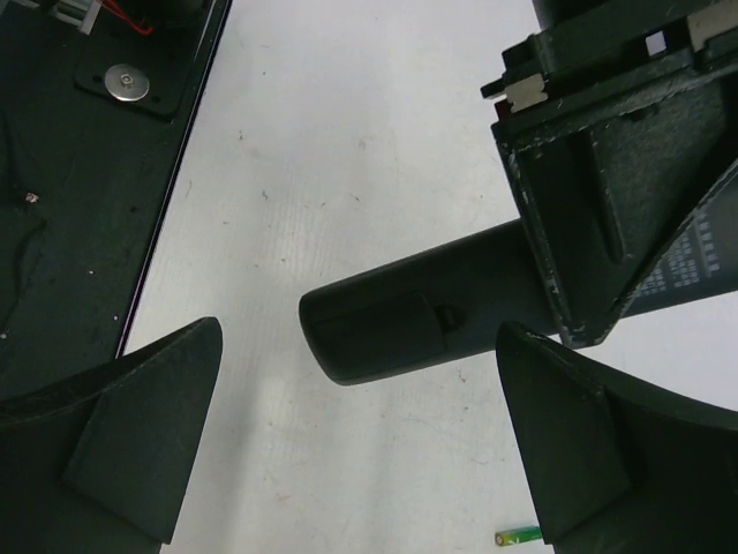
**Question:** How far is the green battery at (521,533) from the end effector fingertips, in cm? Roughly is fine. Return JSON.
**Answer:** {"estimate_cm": 33}

